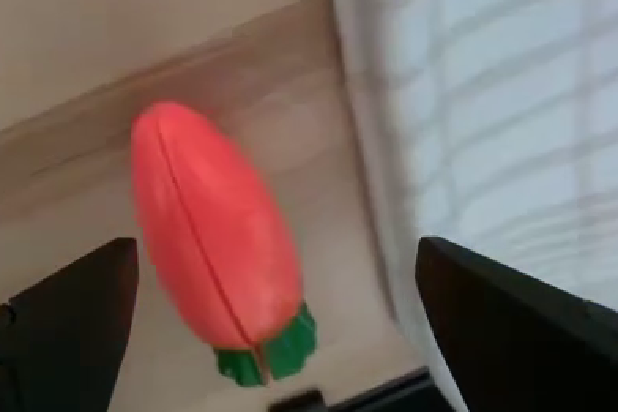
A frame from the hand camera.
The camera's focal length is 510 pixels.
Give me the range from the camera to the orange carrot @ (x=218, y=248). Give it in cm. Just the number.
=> 12.2
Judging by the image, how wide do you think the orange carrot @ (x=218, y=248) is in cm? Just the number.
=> 3.4
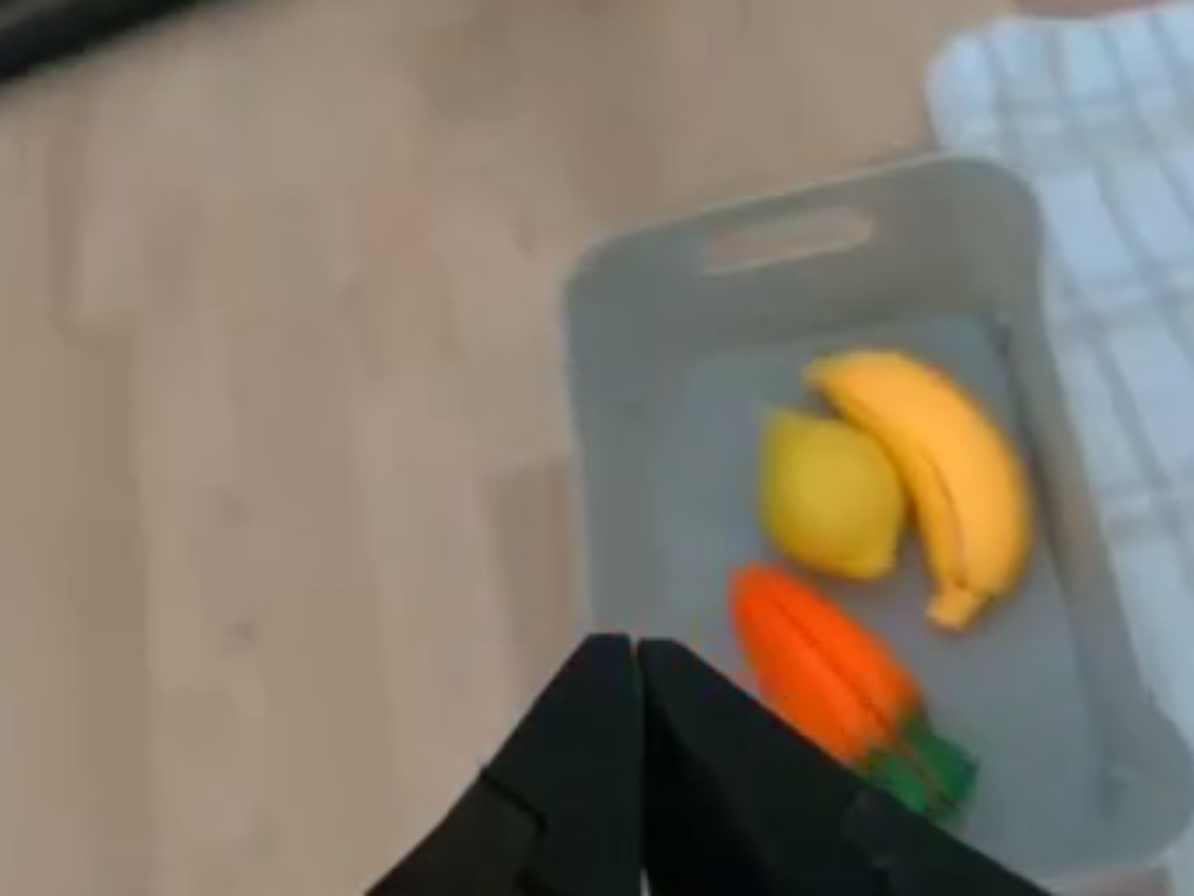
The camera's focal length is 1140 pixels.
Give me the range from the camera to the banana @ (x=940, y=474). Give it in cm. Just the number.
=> 32.2
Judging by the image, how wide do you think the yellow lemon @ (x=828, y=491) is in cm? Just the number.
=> 4.1
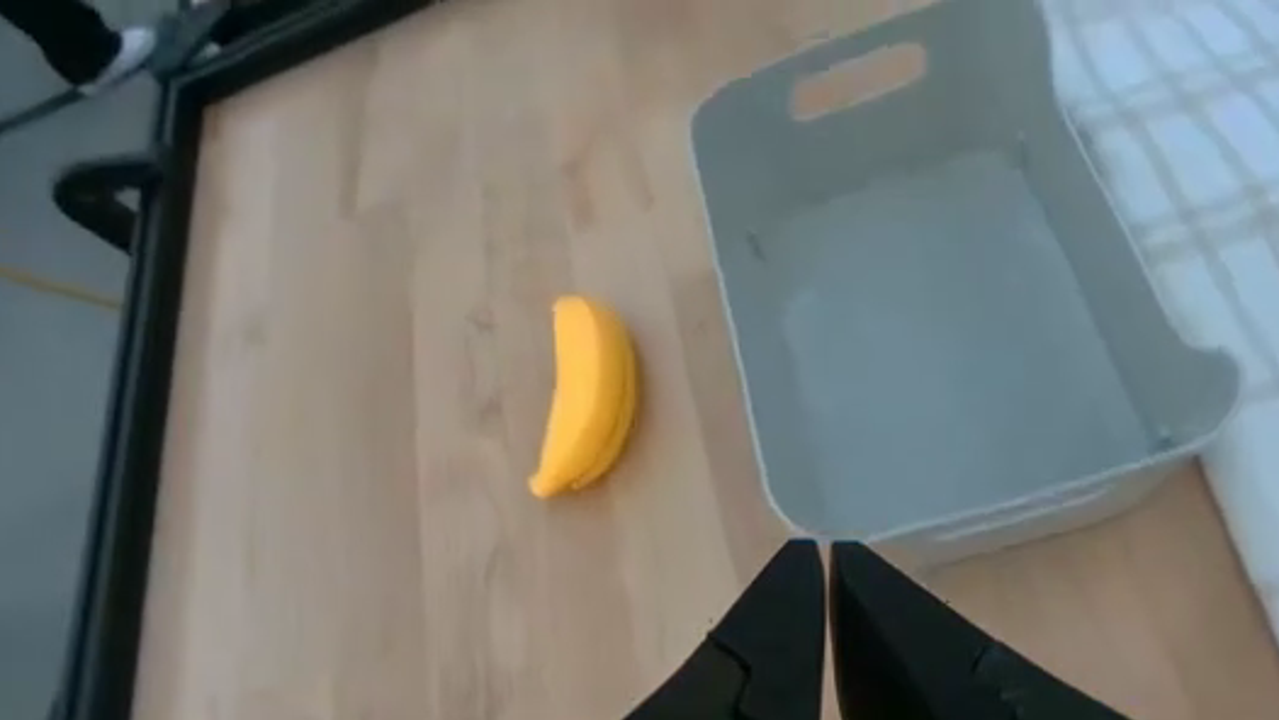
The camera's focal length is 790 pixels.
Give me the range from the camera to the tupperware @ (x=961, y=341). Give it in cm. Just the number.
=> 32.1
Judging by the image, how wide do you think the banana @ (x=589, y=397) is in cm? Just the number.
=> 3.8
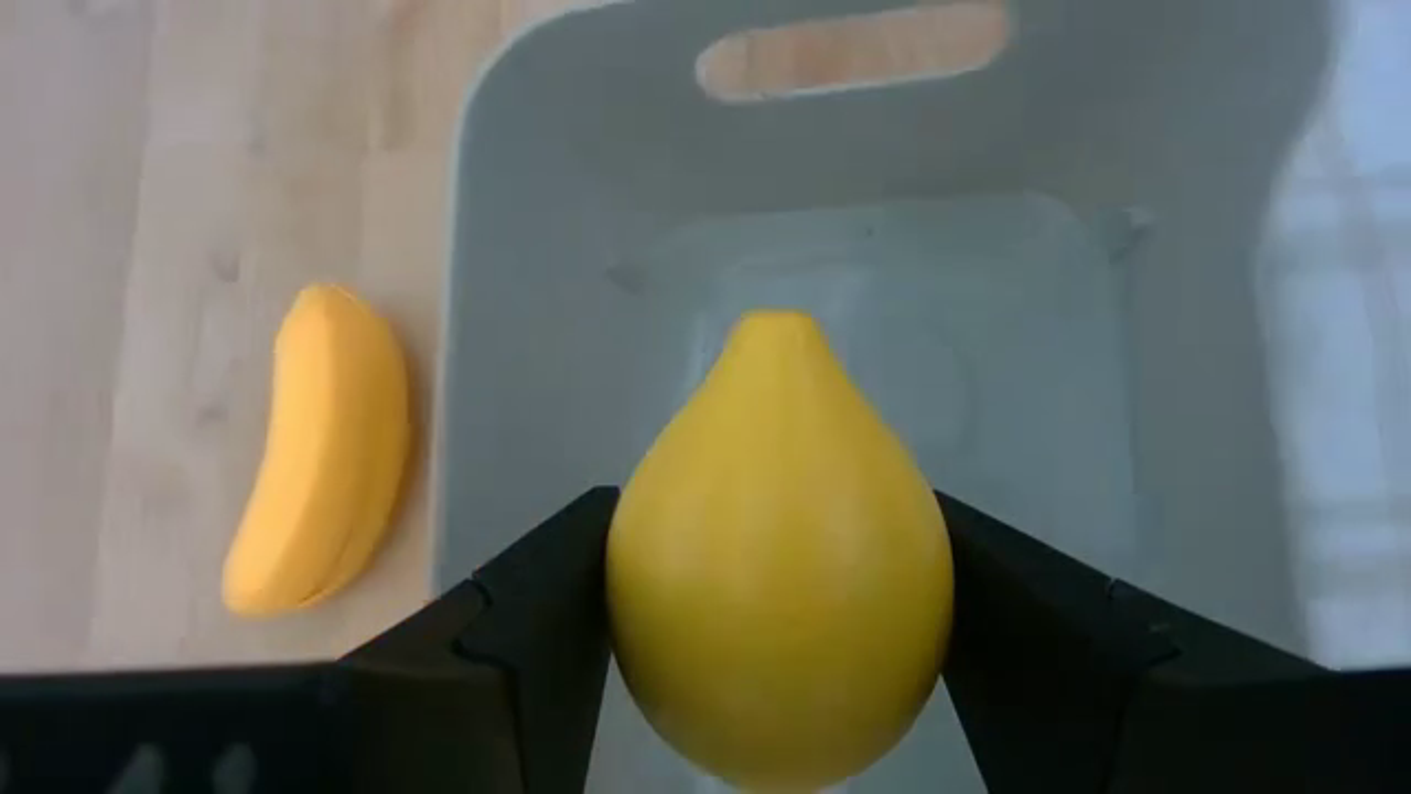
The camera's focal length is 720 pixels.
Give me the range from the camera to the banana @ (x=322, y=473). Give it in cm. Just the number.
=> 17.9
